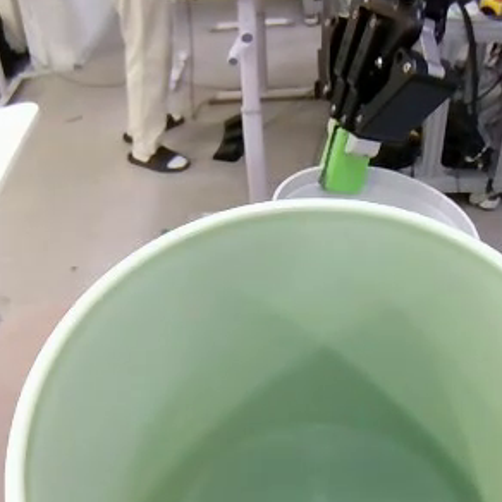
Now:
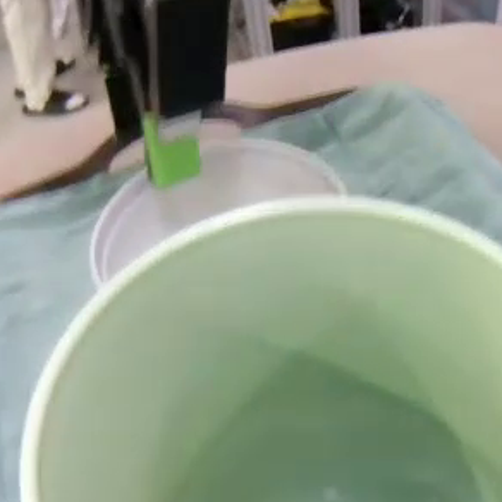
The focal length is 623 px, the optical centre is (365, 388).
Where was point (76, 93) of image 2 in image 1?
[180, 155]
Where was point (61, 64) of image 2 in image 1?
[170, 120]
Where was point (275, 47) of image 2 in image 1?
hidden
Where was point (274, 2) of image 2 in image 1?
hidden
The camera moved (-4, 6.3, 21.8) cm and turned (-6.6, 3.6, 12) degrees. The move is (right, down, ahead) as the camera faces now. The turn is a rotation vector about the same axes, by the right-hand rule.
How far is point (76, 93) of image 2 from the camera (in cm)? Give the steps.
In image 1: (180, 155)
Lens distortion: too large to triangulate
Depth by eye ≈ 191.1 cm
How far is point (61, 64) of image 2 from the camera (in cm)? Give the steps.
In image 1: (170, 120)
Lens distortion: too large to triangulate
Depth by eye ≈ 210.7 cm
